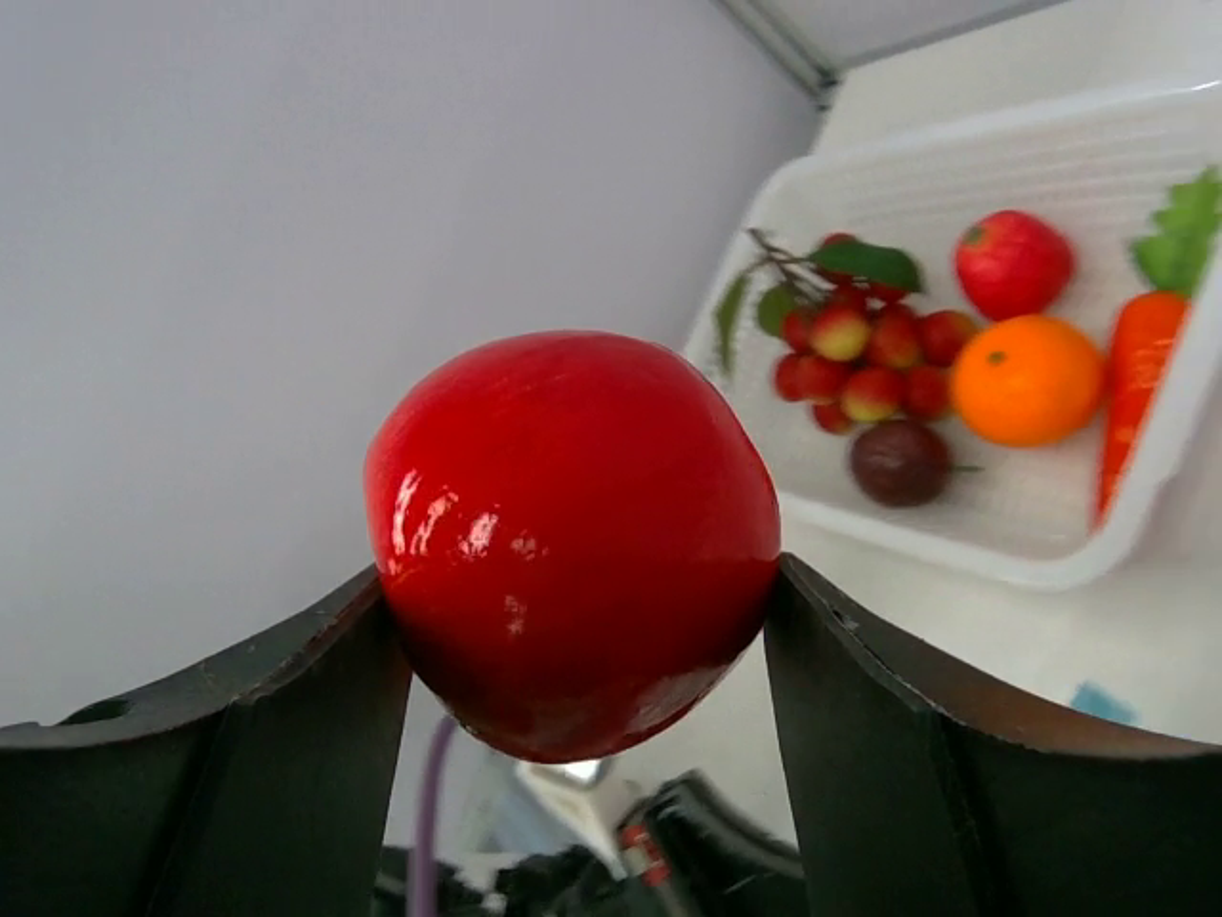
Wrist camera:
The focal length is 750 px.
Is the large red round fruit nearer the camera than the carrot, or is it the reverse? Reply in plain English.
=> Comparing the large red round fruit and the carrot, the smaller distance from the camera belongs to the large red round fruit.
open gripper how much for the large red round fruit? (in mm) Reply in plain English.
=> The real width of the large red round fruit is roughly 66 mm.
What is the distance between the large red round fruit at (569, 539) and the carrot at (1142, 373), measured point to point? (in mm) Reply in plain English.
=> Taking depth into account, the large red round fruit and the carrot are 397 mm apart.
